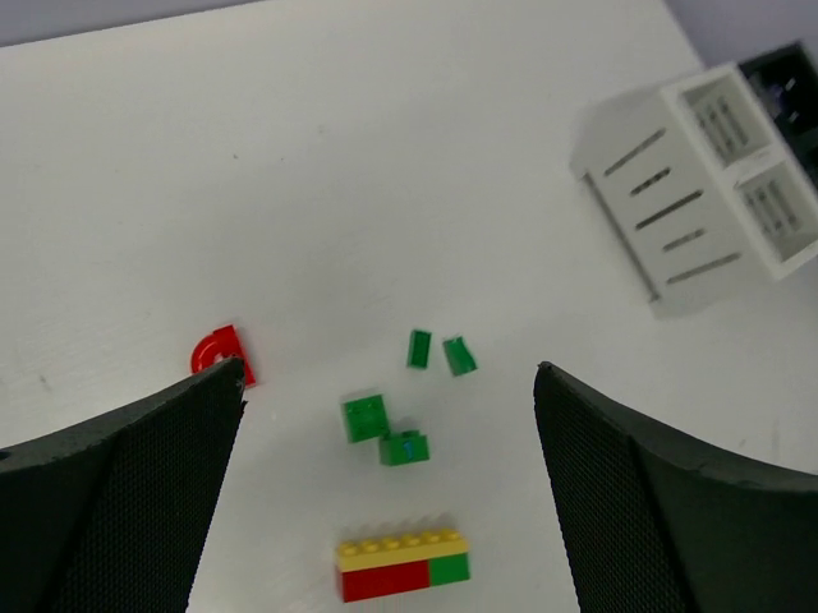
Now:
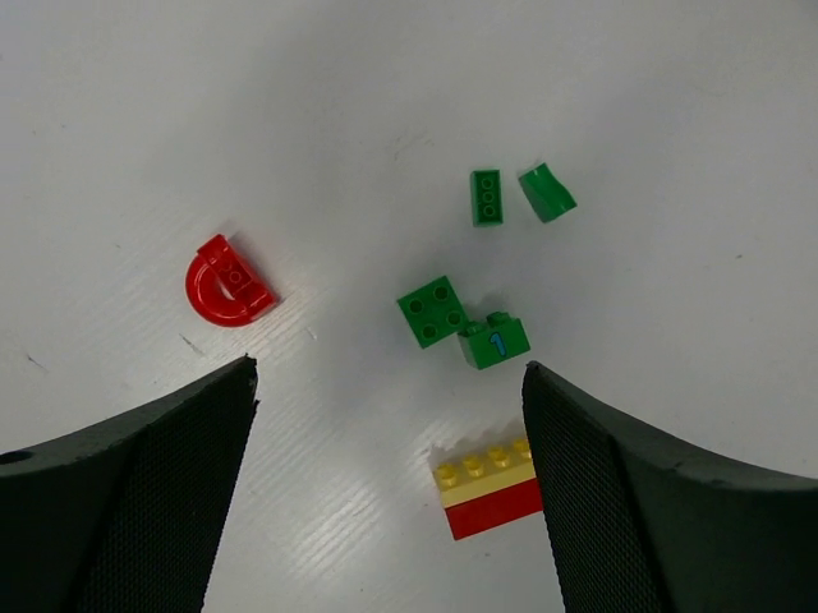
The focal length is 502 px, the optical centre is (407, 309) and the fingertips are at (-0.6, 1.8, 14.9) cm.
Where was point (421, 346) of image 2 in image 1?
[351, 441]
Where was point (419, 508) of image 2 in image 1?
[319, 578]
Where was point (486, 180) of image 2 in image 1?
[421, 337]
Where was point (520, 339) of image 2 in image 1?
[424, 450]
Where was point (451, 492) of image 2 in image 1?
[350, 559]
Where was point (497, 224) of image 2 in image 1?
[423, 369]
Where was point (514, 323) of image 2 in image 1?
[422, 438]
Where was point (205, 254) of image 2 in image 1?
[217, 335]
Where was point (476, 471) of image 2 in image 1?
[372, 547]
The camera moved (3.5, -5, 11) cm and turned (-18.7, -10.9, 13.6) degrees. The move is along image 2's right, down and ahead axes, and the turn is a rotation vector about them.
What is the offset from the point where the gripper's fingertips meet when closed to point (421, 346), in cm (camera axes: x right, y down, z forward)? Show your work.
Match in image 1: (351, 441)
Lens distortion: small
Corrected for the turn = (351, 441) rotated by (18.7, 10.9, -13.6) degrees = (459, 273)
Disparity in y = 273 - 346 = -73 px
Pixels from centre = 273 - 309 = -36 px
Depth = (focal length * move down - pixels from centre * move ahead) / disparity = (502 * (-5) - (-36) * 11) / (-73) = (-2510 - (-396)) / (-73) = -2114 / (-73) = 29.0 cm
Right of the camera = (x - centre x) * depth / focal length = (421 - 407) * 29.0 / 502 = 0.8 cm
Down from the camera = (y - centre y) * depth / focal length = (346 - 309) * 29.0 / 502 = 2.1 cm
From the fingertips = (right, down, depth) - fingertips = (0.8, 2.1, 29.0) - (-0.6, 1.8, 14.9) = (1.4, 0.3, 14.1) cm
Would closing now pinch that exact spot? no
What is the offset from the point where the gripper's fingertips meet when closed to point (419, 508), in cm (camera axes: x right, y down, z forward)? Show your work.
Match in image 1: (319, 578)
Lens distortion: small
Corrected for the turn = (319, 578) rotated by (18.7, 10.9, -13.6) degrees = (460, 394)
Disparity in y = 394 - 508 = -114 px
Pixels from centre = 394 - 309 = 85 px
Depth = (focal length * move down - pixels from centre * move ahead) / disparity = (502 * (-5) - 85 * 11) / (-114) = (-2510 - 935) / (-114) = -3445 / (-114) = 30.2 cm
Right of the camera ≈ 0.8 cm
Down from the camera ≈ 12.1 cm
From the fingertips = (right, down, depth) - fingertips = (0.8, 12.1, 30.2) - (-0.6, 1.8, 14.9) = (1.4, 10.3, 15.3) cm
Would closing now pinch that exact spot? no
